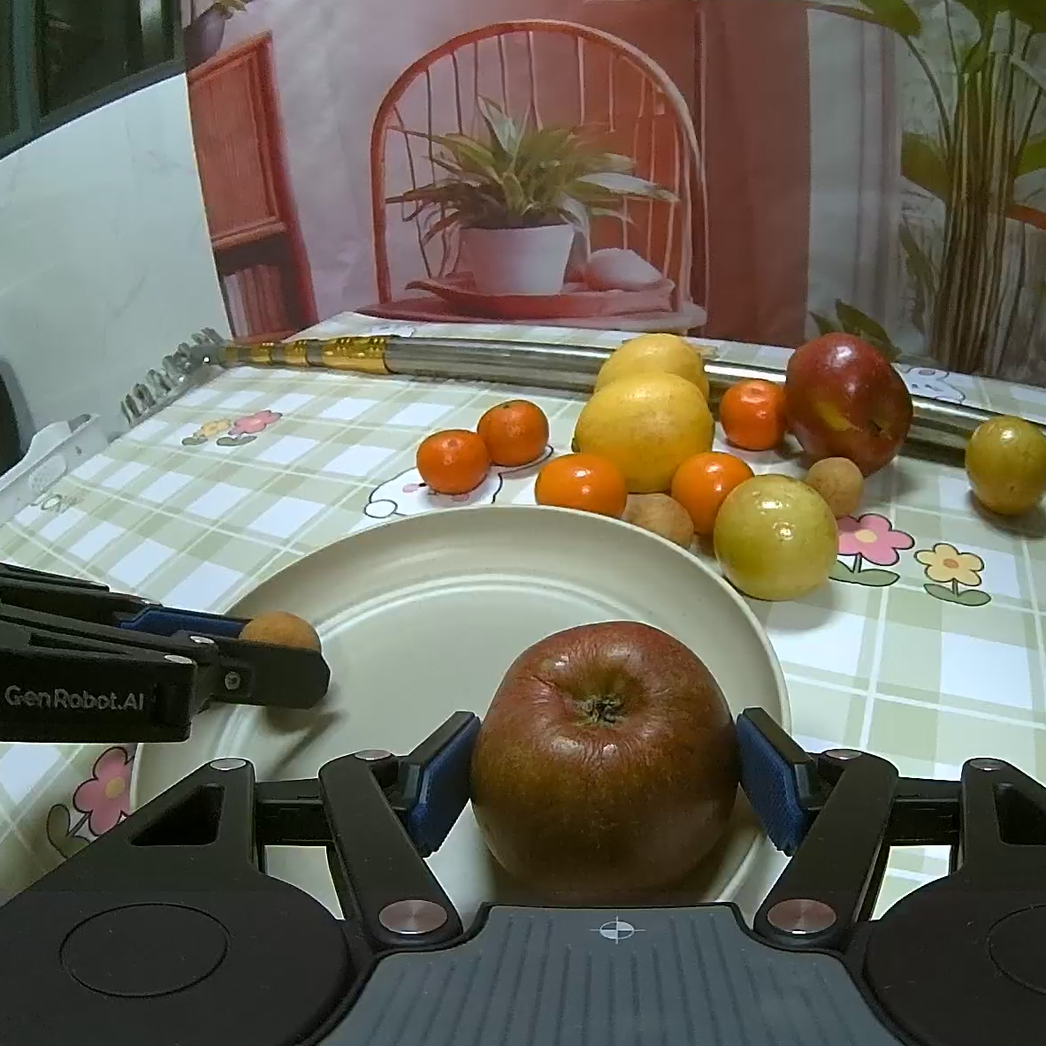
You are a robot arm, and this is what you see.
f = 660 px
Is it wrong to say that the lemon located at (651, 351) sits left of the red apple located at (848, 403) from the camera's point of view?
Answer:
no
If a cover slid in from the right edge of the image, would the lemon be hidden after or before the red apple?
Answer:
after
